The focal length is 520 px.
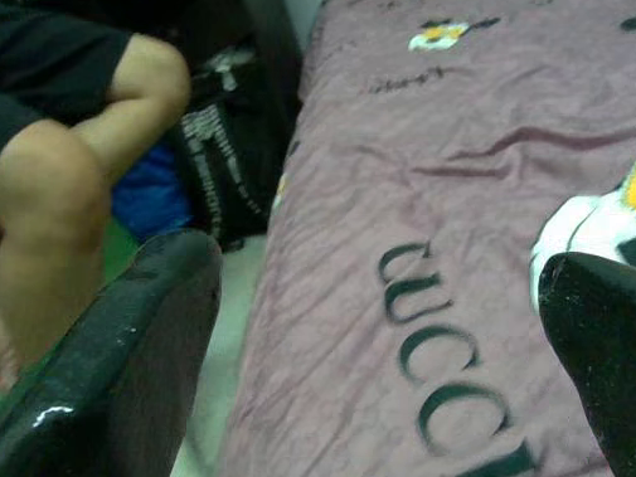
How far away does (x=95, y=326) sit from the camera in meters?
0.065

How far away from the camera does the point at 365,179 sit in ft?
1.592

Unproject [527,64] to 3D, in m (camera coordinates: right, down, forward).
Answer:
(0.246, -0.205, 0.585)

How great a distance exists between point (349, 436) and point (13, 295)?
516mm

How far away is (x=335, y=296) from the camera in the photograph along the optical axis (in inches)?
14.10

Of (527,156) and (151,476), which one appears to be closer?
(151,476)

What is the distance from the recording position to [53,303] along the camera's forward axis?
2.066 ft

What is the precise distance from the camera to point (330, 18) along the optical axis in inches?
42.52

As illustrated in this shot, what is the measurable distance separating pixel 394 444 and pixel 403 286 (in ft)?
0.384

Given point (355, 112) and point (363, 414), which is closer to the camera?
point (363, 414)

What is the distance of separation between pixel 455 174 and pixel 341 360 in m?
0.221

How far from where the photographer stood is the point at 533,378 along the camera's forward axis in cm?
25.0

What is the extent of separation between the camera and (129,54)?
0.883 meters

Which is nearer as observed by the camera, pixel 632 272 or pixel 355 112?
pixel 632 272

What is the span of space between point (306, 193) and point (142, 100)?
1.651 feet

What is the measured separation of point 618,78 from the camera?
1.550 ft

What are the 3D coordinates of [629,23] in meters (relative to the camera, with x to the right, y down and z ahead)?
(0.382, -0.265, 0.601)

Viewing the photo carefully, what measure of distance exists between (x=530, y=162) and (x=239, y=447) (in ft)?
1.019

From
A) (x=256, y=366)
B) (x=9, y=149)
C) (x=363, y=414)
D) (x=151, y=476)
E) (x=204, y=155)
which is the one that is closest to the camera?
(x=151, y=476)

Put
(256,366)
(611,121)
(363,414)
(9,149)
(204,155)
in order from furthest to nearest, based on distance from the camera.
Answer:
(204,155)
(9,149)
(611,121)
(256,366)
(363,414)

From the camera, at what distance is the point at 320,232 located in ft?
1.437

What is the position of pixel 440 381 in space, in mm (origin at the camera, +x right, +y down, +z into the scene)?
(65, 76, 269)

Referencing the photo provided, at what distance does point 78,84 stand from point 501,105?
674 mm
